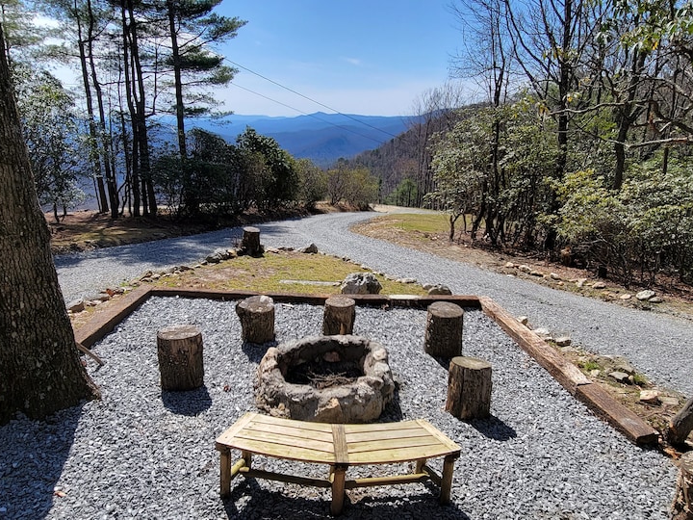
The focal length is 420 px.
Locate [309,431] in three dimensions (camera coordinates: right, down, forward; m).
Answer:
(-0.23, 1.02, 2.48)

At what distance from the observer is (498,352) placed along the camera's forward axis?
179 inches

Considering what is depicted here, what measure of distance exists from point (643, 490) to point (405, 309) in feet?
10.2

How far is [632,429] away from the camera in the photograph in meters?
3.15

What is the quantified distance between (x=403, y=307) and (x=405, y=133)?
1948 inches

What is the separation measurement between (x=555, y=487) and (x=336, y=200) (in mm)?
23387

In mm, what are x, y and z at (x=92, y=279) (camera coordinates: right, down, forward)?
(-4517, 347, 7180)

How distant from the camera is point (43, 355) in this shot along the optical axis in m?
2.89

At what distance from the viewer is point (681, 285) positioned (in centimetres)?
867

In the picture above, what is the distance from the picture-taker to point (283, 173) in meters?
19.2

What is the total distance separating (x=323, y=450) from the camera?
230 centimetres

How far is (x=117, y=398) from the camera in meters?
3.24

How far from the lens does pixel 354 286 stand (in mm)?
6184

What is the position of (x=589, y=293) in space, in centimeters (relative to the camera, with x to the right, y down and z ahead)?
(453, 62, 812)

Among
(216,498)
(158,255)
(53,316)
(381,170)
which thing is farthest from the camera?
(381,170)

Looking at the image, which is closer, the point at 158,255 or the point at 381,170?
the point at 158,255

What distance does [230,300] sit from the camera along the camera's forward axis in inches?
216

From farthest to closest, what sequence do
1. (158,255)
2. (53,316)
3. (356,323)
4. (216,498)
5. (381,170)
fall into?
(381,170) → (158,255) → (356,323) → (53,316) → (216,498)

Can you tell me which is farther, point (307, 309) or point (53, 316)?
point (307, 309)

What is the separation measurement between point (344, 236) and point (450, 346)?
978 centimetres

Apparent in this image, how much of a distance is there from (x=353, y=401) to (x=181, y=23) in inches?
620

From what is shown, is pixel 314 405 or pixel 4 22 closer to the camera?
pixel 314 405

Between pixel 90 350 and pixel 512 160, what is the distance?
422 inches
